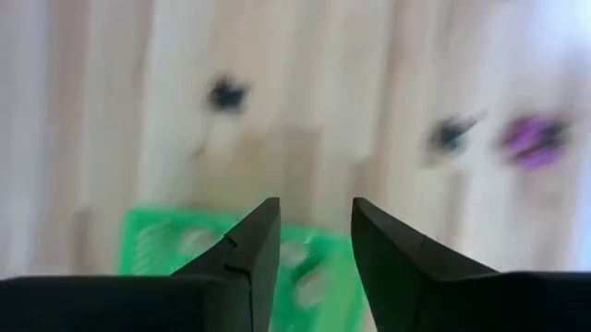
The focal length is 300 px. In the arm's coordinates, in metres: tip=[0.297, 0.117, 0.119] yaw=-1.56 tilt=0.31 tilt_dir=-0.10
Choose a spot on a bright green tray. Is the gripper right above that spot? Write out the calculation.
Bright green tray: pixel (169, 234)
Going straight down, the gripper lands at: (299, 180)
Error right in the picture ≈ -0.096 m
Error up in the picture ≈ -0.038 m
Picture right, in the arm's axes = (cos(yaw), sin(yaw)) = (cos(-1.56), sin(-1.56)) = (0.011, -1.000)
Picture up, in the arm's axes = (-sin(yaw), cos(yaw)) = (1.000, 0.011)
Move = error right × picture right + error up × picture up = -0.096 × (0.011, -1.000) + (-0.038) × (1.000, 0.011) = (-0.039, 0.096) m
Target = tip + move = (0.297, 0.117) + (-0.039, 0.096) = (0.258, 0.213) m
Distance to move = √((-0.039)² + 0.096²) = 0.104 m
Lined up (within 0.02 m)? 0.104 ≥ 0.02, so no
